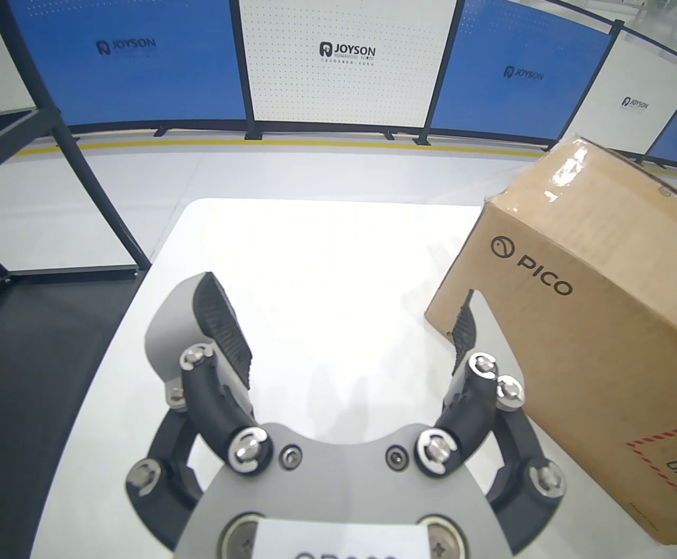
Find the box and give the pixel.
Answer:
(571, 317)

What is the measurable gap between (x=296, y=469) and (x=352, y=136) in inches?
102.19

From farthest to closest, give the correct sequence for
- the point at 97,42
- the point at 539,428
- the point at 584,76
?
the point at 584,76 > the point at 97,42 > the point at 539,428

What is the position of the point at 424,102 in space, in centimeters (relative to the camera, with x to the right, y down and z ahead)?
(71.0, -154.9, 214.6)

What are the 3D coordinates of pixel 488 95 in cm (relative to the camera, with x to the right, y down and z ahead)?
(129.2, -164.6, 214.2)

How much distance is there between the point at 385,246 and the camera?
1.293ft

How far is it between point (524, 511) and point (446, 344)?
0.252 meters

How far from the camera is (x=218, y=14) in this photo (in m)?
1.542

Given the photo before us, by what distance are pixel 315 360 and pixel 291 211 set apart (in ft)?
0.886

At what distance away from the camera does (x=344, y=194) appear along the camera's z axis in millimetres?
1657

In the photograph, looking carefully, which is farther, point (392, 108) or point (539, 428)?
point (392, 108)

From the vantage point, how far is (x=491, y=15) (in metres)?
1.723

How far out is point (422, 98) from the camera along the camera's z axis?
2.117m

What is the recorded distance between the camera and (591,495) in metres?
0.200

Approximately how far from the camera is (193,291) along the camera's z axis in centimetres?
9.2

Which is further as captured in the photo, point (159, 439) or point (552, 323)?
point (552, 323)

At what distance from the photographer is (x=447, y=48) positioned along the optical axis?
1.876 m

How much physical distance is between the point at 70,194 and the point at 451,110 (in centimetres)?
293.9
